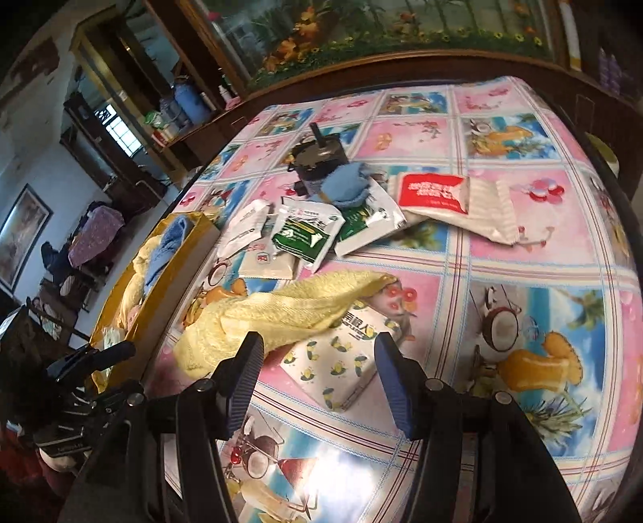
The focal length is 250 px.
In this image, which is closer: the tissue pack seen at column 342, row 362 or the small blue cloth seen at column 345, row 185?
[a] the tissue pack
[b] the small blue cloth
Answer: [a] the tissue pack
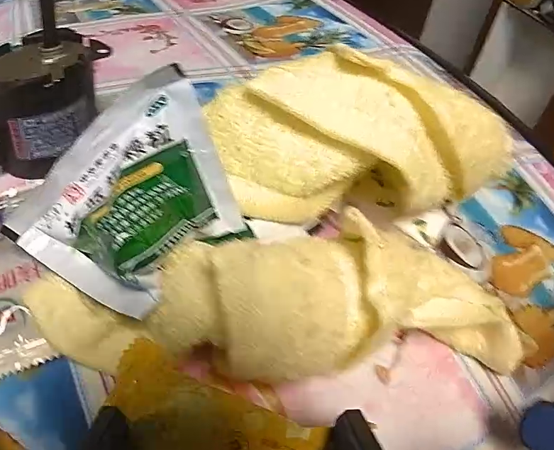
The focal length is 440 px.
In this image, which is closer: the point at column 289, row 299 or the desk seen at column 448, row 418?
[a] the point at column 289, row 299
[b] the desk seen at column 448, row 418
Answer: [a] the point at column 289, row 299
